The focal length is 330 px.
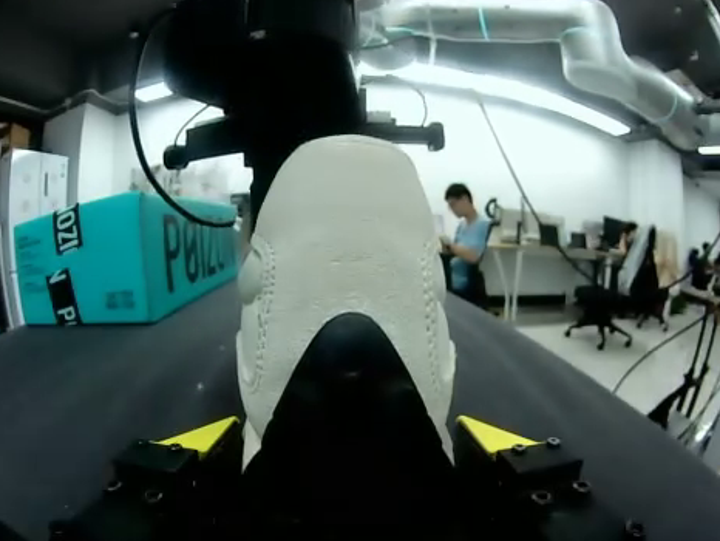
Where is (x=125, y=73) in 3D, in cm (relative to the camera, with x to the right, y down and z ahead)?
(-248.5, -227.4, 238.9)

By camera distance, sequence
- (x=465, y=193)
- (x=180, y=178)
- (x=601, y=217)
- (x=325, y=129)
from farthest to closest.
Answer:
(x=601, y=217)
(x=180, y=178)
(x=465, y=193)
(x=325, y=129)

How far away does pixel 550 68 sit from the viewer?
9.011 feet

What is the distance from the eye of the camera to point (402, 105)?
321.1cm

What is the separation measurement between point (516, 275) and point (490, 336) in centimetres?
306.4

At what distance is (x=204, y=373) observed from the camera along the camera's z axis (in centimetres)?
20.6

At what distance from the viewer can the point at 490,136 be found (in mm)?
3312

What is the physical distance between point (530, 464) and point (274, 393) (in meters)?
0.067

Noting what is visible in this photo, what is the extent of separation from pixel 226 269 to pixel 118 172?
3723 millimetres

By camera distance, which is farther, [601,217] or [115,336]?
[601,217]

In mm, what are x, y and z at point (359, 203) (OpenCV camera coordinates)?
(0, -17, 79)

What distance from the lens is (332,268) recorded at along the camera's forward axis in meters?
0.076

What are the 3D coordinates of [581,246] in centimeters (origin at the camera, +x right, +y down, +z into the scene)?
(259.0, -35.9, 318.9)

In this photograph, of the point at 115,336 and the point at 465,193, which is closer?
the point at 115,336

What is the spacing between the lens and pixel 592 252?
3011mm

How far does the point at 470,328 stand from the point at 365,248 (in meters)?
0.267

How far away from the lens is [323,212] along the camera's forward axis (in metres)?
0.078

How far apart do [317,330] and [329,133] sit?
101 mm

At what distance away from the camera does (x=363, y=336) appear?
67 mm

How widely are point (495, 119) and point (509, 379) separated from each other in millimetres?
3902

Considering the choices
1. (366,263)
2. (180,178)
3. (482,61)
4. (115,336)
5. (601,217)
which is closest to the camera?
(366,263)

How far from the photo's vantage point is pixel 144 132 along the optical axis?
3004mm

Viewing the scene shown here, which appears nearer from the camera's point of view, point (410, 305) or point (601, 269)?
point (410, 305)
